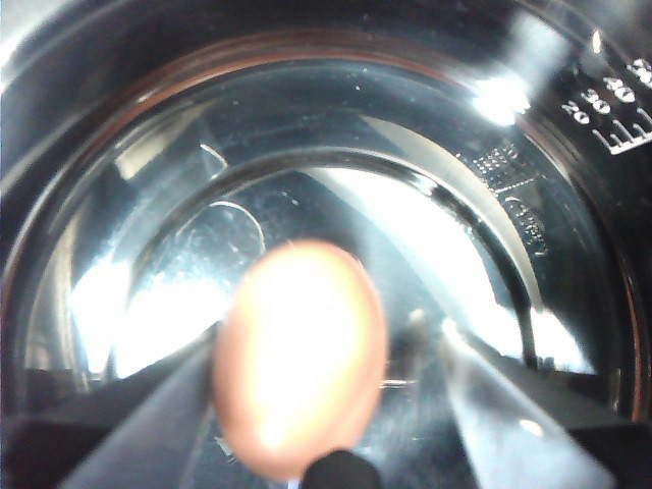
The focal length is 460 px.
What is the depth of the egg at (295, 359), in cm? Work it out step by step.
Real size ≈ 4.0 cm
Edges: (215, 344), (382, 377)
Apparent size = sqrt((382 - 215)^2 + (377 - 344)^2) = 170 px
Depth = focal length * real size / apparent size = 460 * 4.0 / 170 = 10.8 cm
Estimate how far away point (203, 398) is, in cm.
10.1
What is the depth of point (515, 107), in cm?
12.1
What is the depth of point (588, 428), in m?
0.07
